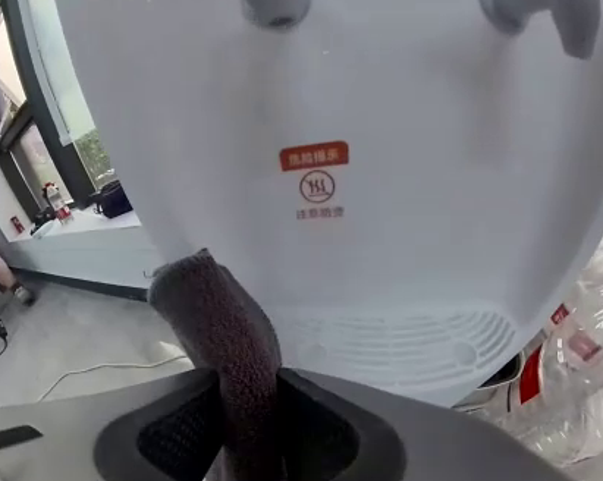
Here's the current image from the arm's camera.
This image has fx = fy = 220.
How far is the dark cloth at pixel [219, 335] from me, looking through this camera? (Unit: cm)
Estimated at 8.4 cm.
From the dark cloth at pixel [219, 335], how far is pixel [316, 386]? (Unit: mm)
They're about 46 mm apart.
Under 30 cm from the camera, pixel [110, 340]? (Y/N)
N
